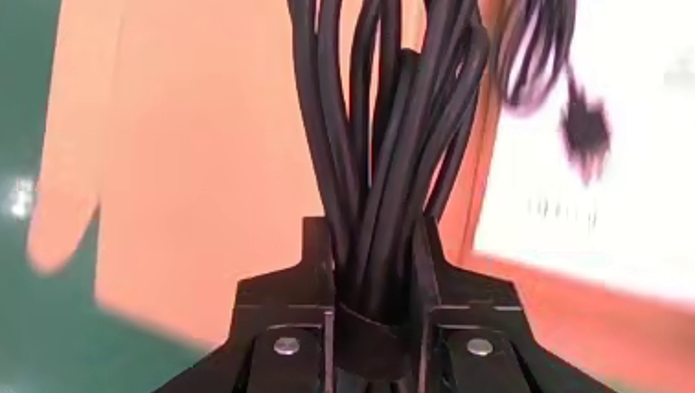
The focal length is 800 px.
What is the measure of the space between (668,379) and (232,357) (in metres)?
0.187

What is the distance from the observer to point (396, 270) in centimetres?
15.5

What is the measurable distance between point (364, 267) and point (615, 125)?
152 mm

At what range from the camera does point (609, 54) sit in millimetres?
275

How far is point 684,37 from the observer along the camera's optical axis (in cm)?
25.9

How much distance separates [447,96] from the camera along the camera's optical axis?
153 millimetres

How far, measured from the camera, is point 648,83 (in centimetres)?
26.7

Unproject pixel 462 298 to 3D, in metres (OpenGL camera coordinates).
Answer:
(0.020, -0.018, -0.140)

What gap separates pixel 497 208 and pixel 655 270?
62 mm

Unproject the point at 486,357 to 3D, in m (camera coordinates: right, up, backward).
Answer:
(0.021, -0.024, -0.120)

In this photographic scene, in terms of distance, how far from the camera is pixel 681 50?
26.0 centimetres

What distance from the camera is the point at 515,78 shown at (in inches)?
11.66

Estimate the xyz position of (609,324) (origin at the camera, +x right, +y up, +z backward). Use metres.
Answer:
(0.089, -0.044, -0.272)

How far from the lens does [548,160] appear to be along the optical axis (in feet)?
0.948

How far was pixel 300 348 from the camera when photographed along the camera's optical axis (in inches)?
4.81
